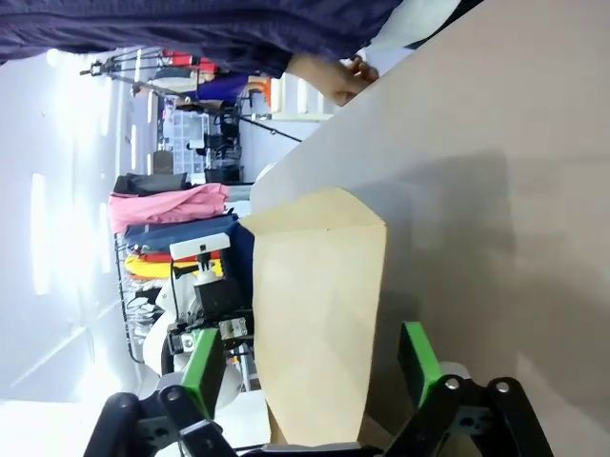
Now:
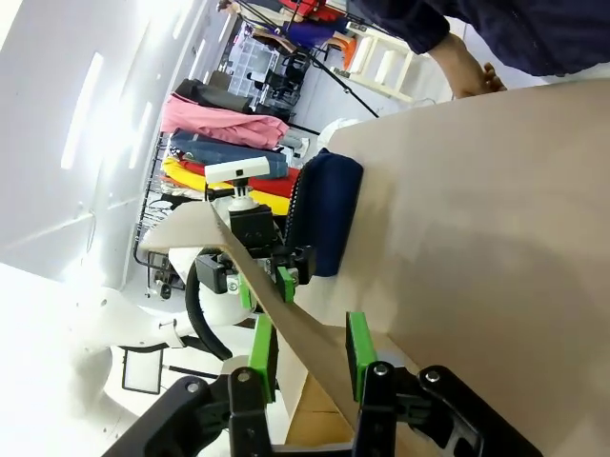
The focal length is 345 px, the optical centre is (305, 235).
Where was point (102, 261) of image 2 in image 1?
[110, 368]
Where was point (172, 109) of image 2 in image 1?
[117, 208]
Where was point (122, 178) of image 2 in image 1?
[102, 284]
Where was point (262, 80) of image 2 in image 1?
[202, 146]
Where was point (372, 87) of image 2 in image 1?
[297, 119]
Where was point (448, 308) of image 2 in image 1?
hidden
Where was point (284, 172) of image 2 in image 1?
[239, 232]
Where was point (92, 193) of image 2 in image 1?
[78, 308]
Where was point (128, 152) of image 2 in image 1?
[98, 258]
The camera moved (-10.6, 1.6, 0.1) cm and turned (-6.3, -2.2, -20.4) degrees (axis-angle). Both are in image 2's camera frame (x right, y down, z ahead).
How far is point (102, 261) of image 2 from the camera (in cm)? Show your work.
Match in image 1: (110, 368)
Lens distortion: too large to triangulate
Depth ≈ 441.6 cm
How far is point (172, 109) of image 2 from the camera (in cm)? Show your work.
Match in image 1: (117, 208)
Lens distortion: too large to triangulate
Depth ≈ 173.6 cm
